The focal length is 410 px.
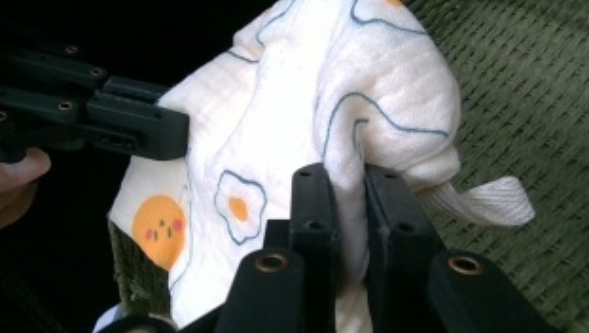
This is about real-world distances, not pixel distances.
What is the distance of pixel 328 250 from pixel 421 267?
0.057 feet

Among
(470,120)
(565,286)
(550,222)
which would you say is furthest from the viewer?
(470,120)

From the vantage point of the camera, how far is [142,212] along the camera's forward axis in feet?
0.650

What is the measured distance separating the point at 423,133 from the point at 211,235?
9.8 cm

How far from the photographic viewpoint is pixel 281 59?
151mm

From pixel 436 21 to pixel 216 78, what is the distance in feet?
0.823

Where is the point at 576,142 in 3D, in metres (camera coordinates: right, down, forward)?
(0.175, -0.015, 0.250)

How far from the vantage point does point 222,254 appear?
162mm

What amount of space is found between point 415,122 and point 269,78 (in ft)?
0.214

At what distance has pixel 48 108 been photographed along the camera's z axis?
0.520ft

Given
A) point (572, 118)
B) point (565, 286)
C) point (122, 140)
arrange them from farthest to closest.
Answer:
point (572, 118)
point (565, 286)
point (122, 140)

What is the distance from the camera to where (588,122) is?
9.91 inches

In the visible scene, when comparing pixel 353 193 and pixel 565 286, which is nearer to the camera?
pixel 353 193

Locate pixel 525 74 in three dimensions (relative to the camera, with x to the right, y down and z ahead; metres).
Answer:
(0.168, -0.067, 0.294)

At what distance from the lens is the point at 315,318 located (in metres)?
0.076

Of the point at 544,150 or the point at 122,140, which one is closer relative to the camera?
the point at 122,140

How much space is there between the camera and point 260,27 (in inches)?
6.53

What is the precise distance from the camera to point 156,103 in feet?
0.600

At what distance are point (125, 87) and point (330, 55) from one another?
0.109 meters

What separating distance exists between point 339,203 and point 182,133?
0.332 ft

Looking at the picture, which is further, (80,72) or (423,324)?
(80,72)

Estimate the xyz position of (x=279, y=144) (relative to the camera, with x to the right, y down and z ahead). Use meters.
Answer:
(-0.005, -0.007, 0.142)

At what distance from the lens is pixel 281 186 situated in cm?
13.5
